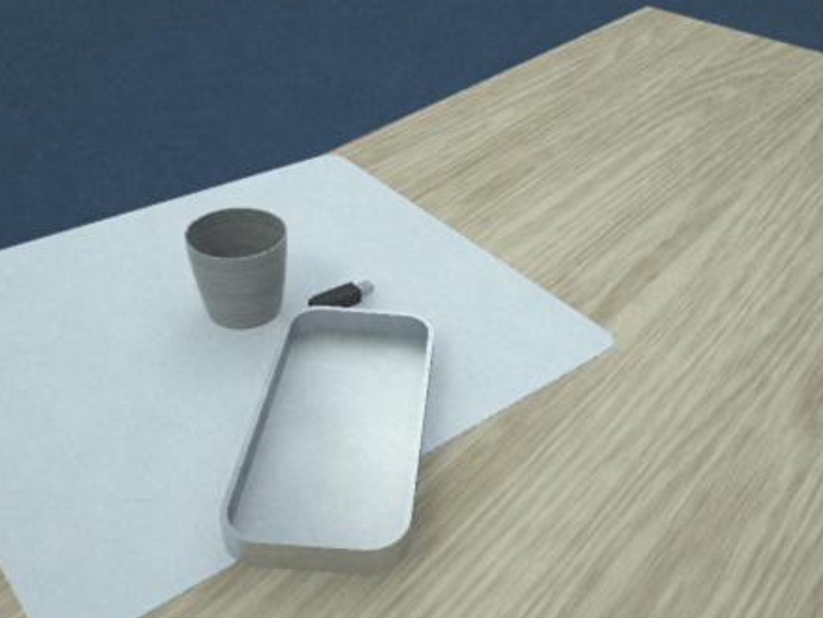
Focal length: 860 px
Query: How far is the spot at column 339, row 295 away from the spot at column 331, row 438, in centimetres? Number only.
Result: 13
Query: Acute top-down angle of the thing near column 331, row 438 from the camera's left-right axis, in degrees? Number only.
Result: 84
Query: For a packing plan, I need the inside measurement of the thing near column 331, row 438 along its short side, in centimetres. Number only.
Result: 9
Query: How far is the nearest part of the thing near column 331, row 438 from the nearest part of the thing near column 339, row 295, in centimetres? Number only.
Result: 1
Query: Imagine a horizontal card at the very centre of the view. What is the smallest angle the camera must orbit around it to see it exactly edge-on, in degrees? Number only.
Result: 36
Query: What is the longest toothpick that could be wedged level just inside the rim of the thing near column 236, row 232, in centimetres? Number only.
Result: 6
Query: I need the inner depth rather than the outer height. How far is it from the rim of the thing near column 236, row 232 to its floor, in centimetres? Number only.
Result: 6
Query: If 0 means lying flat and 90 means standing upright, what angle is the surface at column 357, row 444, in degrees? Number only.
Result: 0
